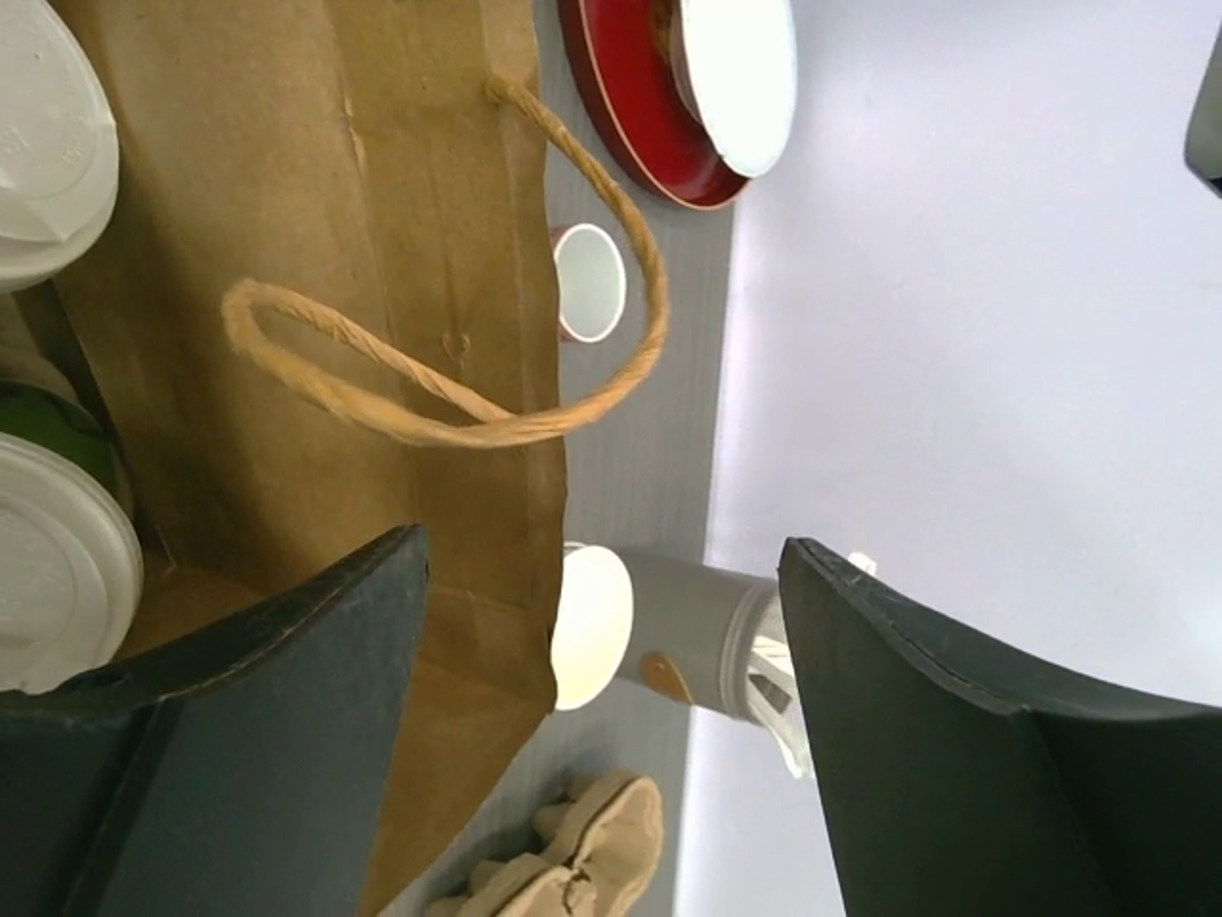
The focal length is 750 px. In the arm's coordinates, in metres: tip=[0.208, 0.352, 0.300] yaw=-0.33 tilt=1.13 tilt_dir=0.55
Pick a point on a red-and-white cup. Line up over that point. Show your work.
Red-and-white cup: at (589, 285)
Where the gripper would land: (294, 493)
Offset right in the image ≈ 0.257 m
Offset up in the image ≈ 0.092 m
Image right, in the arm's axes = (cos(yaw), sin(yaw)) = (cos(-0.33), sin(-0.33)) = (0.946, -0.324)
Image up, in the arm's axes = (-sin(yaw), cos(yaw)) = (0.324, 0.946)
Move = offset right * image right + offset up * image up = 0.257 * (0.946, -0.324) + 0.092 * (0.324, 0.946) = (0.273, 0.004) m
Goal = tip + move = (0.208, 0.352) + (0.273, 0.004) = (0.481, 0.356) m
Length of the move = sqrt(0.273^2 + 0.004^2) = 0.273 m
Lined up to begin with (within 0.02 m)? 0.273 >= 0.02, so no
